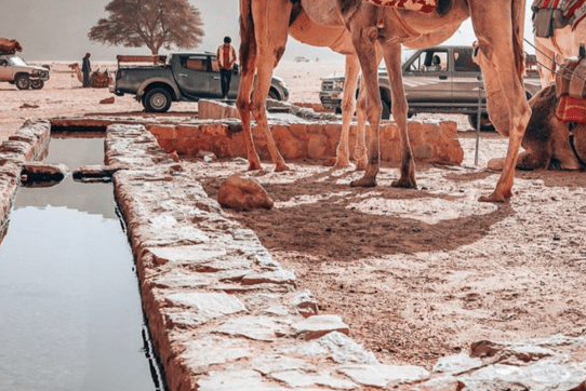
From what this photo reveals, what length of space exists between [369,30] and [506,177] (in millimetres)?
1961

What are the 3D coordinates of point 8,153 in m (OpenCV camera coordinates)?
(-3.05, -0.45, 9.47)

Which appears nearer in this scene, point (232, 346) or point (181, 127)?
point (232, 346)

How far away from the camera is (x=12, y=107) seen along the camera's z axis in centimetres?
2291

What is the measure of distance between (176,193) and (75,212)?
1.18m

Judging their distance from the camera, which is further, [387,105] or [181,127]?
[387,105]

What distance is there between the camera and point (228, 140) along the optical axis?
11892 mm

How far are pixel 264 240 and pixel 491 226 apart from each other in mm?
1854

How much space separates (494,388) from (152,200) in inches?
157

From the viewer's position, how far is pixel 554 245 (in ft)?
20.1

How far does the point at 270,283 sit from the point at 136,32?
196ft

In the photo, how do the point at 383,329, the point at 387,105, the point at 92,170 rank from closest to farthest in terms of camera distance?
the point at 383,329 → the point at 92,170 → the point at 387,105

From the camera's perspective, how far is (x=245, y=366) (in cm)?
302

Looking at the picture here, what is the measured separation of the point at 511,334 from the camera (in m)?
4.05

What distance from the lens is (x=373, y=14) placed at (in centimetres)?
839

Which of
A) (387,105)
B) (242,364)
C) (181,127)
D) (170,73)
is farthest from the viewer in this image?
(170,73)

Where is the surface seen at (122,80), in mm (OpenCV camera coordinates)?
(-4229, -2865, 21871)

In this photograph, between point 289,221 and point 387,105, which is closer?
point 289,221

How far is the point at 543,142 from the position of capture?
1008 centimetres

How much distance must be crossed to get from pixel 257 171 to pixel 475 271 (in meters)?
5.08

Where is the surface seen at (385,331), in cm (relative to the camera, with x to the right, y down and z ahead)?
(44, 64, 411)

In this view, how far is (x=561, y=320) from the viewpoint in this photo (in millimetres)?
4280

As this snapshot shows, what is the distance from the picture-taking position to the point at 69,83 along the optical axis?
40516mm
